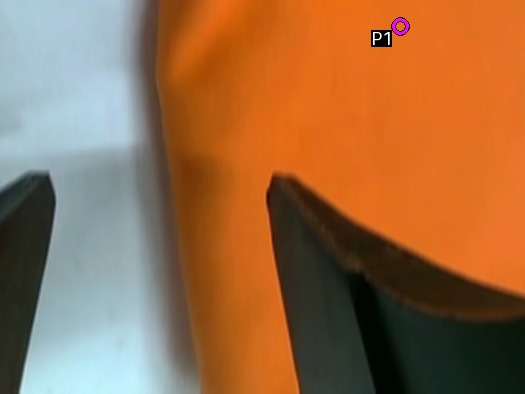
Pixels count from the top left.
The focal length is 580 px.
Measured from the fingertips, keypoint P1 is 3.6 inches away.
